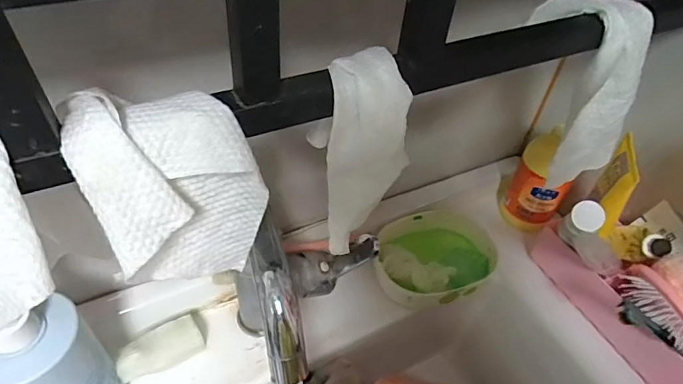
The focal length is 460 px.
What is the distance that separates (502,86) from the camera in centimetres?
50.4

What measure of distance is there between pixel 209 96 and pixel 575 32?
0.26 meters

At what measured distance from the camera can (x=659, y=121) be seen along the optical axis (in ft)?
1.62

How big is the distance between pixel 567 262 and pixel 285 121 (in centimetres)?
38.1

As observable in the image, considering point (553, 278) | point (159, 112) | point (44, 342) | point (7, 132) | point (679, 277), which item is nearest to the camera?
point (7, 132)

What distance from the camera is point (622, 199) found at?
0.41m

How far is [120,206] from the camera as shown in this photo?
19.8 cm

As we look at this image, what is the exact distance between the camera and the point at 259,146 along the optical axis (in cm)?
40.7

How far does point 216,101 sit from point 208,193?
1.93 inches

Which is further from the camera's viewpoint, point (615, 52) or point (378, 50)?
point (615, 52)

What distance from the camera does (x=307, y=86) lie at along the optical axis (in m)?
0.24

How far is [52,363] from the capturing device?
308mm

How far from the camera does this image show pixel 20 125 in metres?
0.18

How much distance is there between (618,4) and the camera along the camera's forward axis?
31.9 centimetres

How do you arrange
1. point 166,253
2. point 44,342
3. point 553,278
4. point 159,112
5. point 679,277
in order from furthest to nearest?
1. point 553,278
2. point 679,277
3. point 44,342
4. point 166,253
5. point 159,112

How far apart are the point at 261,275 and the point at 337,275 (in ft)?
0.54

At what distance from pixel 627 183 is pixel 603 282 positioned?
4.25 inches

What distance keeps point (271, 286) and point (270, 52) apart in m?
0.14

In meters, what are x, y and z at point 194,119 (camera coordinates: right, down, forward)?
(-0.069, -0.034, 0.215)

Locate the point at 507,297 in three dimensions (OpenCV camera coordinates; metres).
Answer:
(0.189, 0.120, 0.523)

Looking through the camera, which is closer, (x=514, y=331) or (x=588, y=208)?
(x=588, y=208)

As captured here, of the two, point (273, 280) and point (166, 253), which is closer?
point (166, 253)

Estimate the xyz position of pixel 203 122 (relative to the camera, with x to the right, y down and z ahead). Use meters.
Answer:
(-0.065, -0.033, 0.216)
